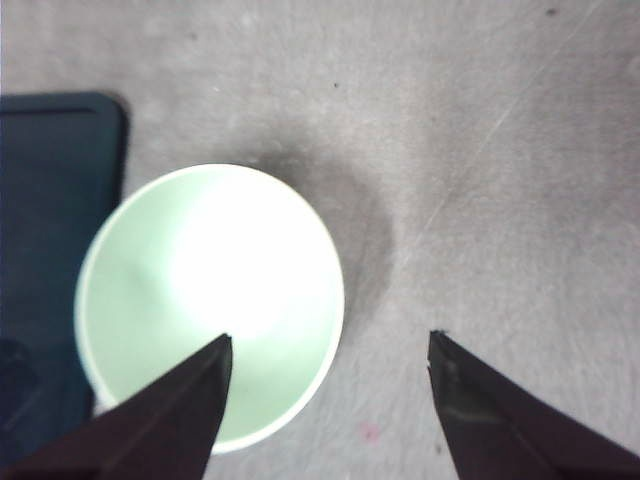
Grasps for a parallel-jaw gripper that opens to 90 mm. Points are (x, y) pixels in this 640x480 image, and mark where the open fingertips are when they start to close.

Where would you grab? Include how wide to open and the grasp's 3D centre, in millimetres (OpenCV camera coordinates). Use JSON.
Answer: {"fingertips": [[238, 229], [245, 161]], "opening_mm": 40, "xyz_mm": [-50, -25, 259]}

